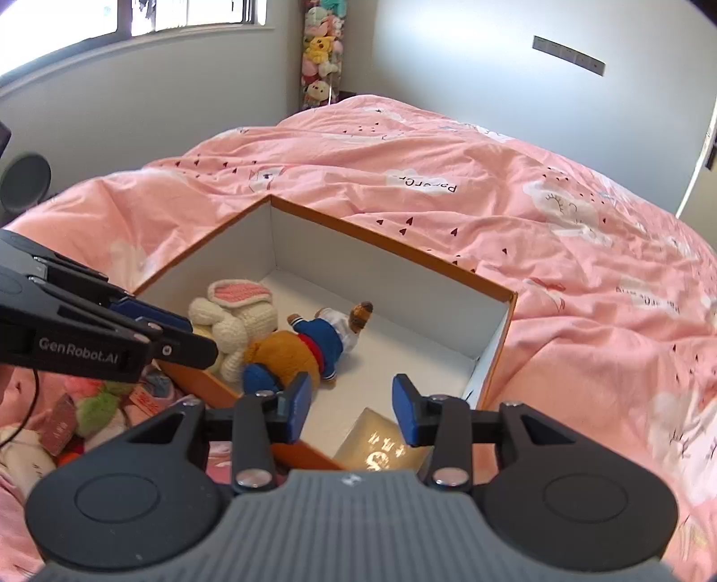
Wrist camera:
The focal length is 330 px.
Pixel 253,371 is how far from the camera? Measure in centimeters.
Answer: Close to 27.5 cm.
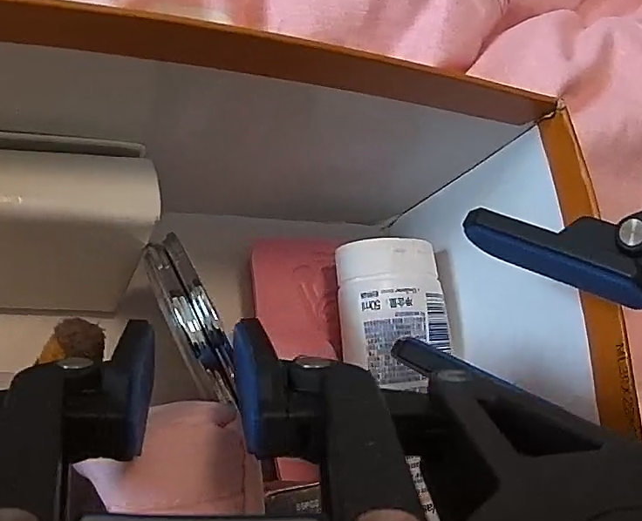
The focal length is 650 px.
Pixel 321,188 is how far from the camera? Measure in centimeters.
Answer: Close to 25.4 cm.
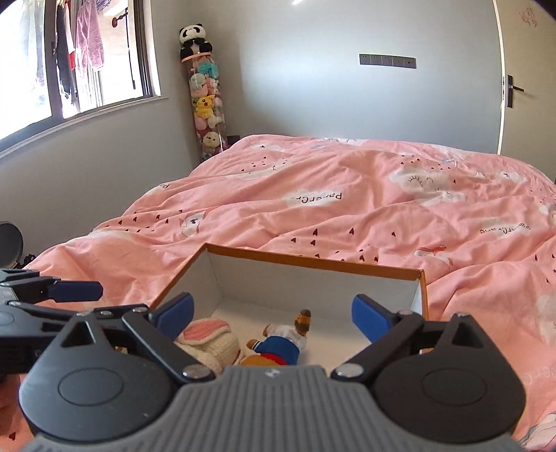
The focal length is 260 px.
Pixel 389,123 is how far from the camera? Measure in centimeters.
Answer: Close to 174.5 cm.
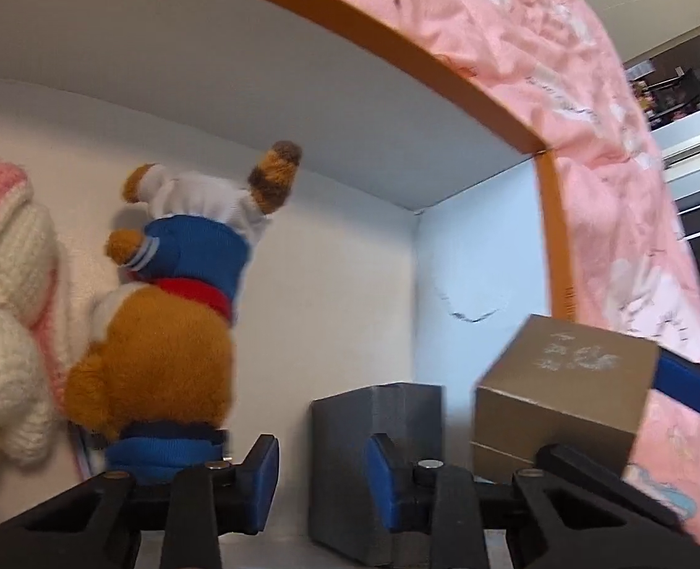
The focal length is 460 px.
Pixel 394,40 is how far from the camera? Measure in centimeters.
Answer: Close to 17.7 cm.
